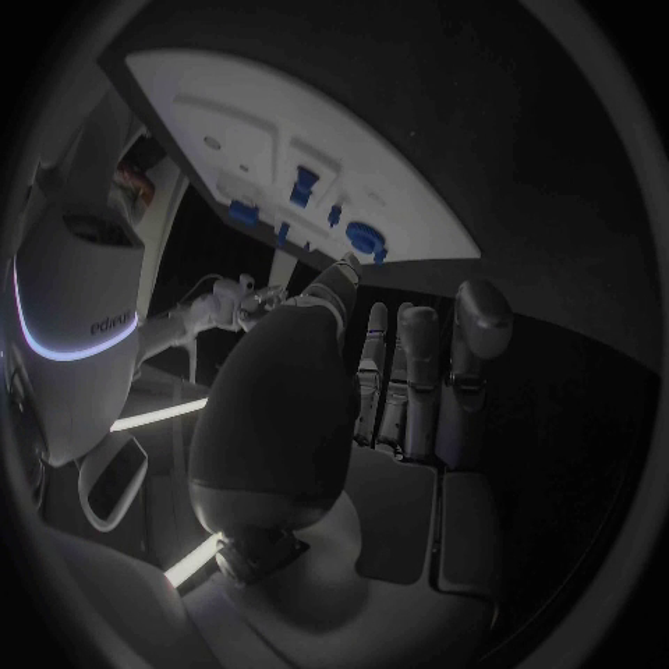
Is the surface at column 462, row 179 nearer to the point the photo was taken from than the surface at column 453, row 269?
A: Yes
B: No
A
Is the surface at column 279, row 170 nearer to the point the photo was taken from than the surface at column 432, row 219?
A: No
B: Yes
A
Is the surface at column 381, row 180 nearer to the point the photo was taken from than the surface at column 382, row 237?
A: Yes
B: No
A
is the surface at column 290, row 198 closer than 30 cm to the camera
A: Yes
B: No
A
What's the 3D distance the surface at column 382, row 237 to the surface at column 279, row 170?
A: 22.9 cm
B: 15.9 cm
B
Between the surface at column 381, row 180 and the surface at column 432, row 219, what's the distance?
A: 6.3 cm
B: 63.5 cm
C: 29.3 cm
D: 13.6 cm
A
